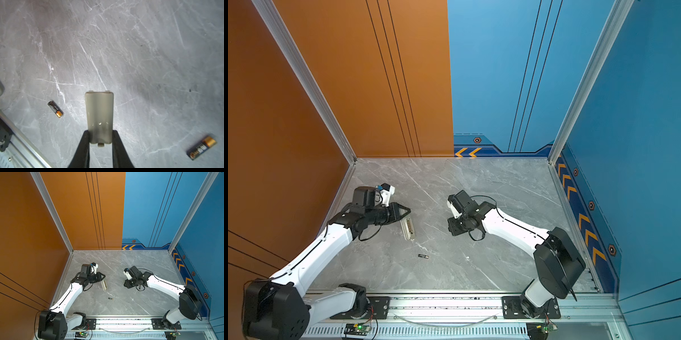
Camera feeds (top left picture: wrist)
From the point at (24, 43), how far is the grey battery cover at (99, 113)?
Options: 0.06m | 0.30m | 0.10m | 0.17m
0.30m
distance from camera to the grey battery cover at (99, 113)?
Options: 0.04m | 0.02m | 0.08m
0.08m
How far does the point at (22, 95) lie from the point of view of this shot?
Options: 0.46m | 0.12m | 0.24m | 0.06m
0.24m
